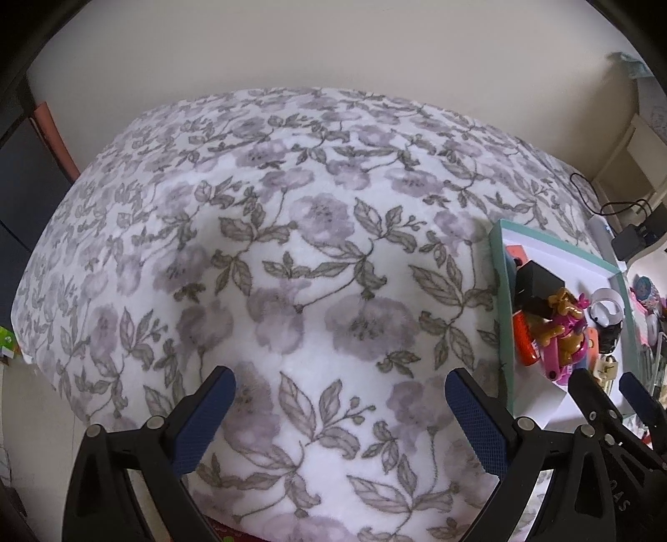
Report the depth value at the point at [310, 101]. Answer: 383 mm.
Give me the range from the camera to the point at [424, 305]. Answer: 222 mm.
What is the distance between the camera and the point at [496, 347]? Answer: 205 mm.
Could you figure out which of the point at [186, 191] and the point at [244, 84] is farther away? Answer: The point at [244, 84].
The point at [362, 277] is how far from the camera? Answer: 232 mm.
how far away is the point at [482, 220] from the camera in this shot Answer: 267 mm.
